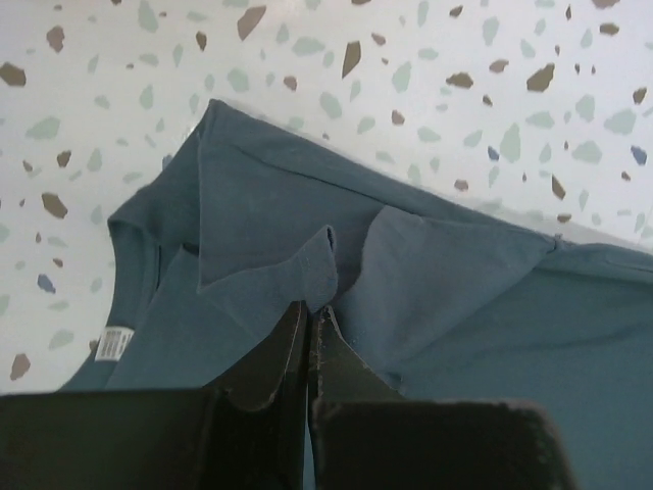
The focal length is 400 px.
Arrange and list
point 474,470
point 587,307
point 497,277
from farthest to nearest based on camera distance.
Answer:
point 587,307 > point 497,277 > point 474,470

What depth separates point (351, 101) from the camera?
0.912ft

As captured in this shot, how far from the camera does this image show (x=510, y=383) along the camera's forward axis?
283 millimetres

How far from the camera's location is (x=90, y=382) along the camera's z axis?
0.912 feet

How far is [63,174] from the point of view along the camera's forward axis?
0.275m

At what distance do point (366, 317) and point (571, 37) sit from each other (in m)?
0.247

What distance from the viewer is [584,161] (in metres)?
0.285

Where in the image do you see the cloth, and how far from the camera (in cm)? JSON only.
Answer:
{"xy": [429, 276], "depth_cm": 26.3}

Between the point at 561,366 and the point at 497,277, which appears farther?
the point at 561,366

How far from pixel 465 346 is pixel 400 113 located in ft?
0.558

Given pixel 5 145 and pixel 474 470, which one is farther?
pixel 5 145

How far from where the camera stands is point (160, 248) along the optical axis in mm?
273

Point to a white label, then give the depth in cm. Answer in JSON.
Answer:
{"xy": [110, 344], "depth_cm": 28.1}

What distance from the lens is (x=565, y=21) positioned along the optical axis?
0.280m

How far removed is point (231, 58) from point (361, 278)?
0.176 metres

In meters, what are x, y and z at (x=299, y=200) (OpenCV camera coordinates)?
(-0.023, -0.032, 0.270)

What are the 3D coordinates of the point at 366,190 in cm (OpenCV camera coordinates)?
(2.3, -3.9, 27.0)

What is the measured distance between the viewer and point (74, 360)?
0.926 ft

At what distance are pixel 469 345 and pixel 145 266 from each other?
23.3cm
